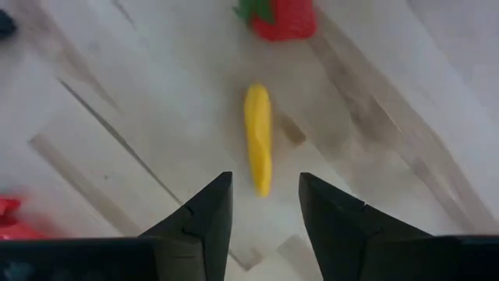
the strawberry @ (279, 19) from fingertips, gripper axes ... Right by 0.4 centimetres / up by 6.7 centimetres / forward by 3.3 centimetres.
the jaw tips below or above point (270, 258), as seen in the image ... Above.
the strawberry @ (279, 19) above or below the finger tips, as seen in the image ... Above.
